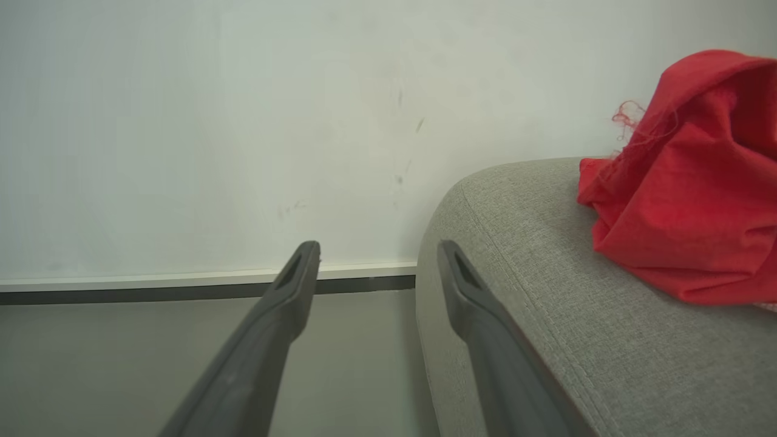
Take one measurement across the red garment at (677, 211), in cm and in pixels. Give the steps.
Physical size ≈ 12.3 cm
Opposite edges: (677, 62), (677, 297)
Apparent size = 297 - 62 = 235 px
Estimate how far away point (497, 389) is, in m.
0.062
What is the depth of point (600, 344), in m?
0.151
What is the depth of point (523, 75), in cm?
40.9
